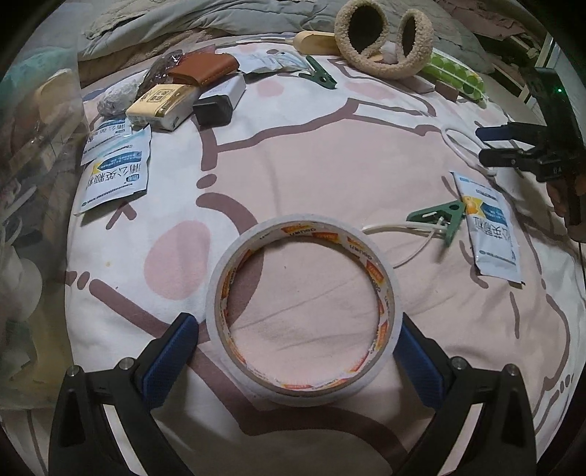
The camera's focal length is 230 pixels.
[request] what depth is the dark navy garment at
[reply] The camera can't see the dark navy garment from here.
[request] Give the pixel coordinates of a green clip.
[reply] <439, 219>
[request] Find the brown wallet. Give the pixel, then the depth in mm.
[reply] <205, 69>, 167 mm
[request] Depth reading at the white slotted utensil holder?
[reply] I can't find the white slotted utensil holder in this picture.
